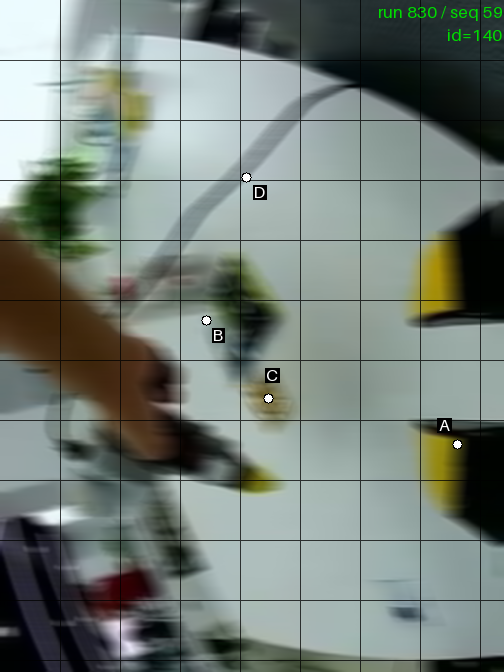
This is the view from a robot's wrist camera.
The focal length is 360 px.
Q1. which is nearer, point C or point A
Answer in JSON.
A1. {"estimate": "point A"}

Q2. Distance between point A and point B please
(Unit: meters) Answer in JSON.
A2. {"estimate_m": 0.486}

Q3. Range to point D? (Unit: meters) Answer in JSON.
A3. {"estimate_m": 0.398}

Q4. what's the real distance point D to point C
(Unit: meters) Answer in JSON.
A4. {"estimate_m": 0.268}

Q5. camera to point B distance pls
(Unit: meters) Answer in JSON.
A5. {"estimate_m": 0.549}

